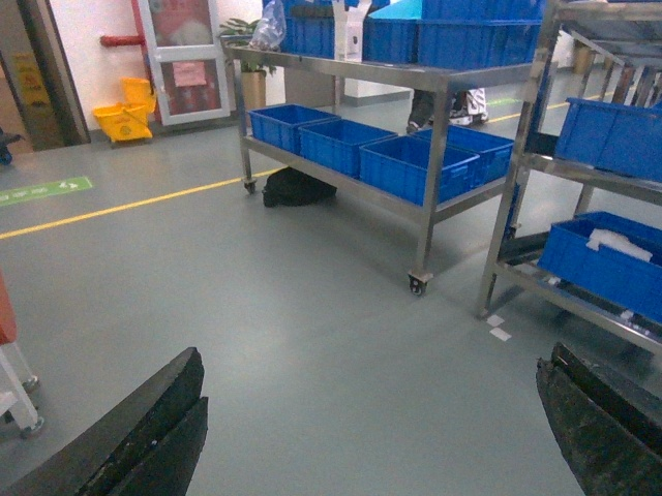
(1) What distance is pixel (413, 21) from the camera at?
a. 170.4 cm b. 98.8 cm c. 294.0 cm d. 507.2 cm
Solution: a
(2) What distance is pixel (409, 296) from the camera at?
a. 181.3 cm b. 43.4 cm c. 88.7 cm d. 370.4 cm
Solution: a
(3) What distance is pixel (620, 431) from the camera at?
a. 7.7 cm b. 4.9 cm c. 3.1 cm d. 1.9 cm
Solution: a
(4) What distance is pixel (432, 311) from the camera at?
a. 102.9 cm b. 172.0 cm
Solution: b
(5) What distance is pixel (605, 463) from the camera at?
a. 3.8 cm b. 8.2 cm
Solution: b
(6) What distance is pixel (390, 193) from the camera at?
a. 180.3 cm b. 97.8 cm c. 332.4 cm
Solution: a
